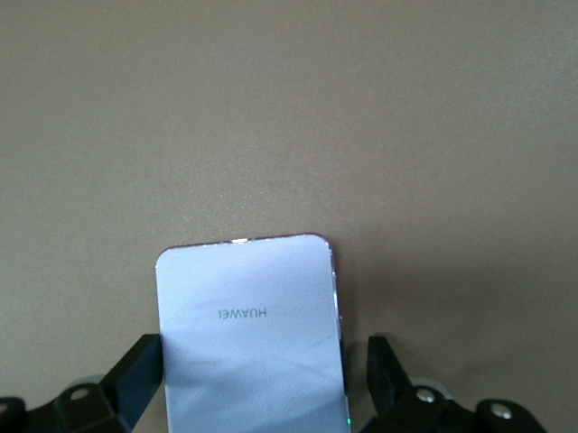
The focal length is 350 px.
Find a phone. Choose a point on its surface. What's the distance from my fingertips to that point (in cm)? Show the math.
Where the fingertips would meet: pixel (268, 345), depth ~ 16.4 cm
Phone: pixel (249, 315), depth ~ 14.1 cm
Ahead = object depth - fingertip depth = 14.1 - 16.4 = -2.3 cm
Right of the fingertips ~ -0.6 cm
Down from the fingertips ~ -2.0 cm
Total distance = sqrt(ahead**2 + right**2 + down**2) = sqrt((-2.3)**2 + (-0.6)**2 + (-2.0)**2) = 3.1 cm
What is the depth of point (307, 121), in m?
0.160
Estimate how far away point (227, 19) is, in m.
0.168
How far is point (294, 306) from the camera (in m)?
0.140
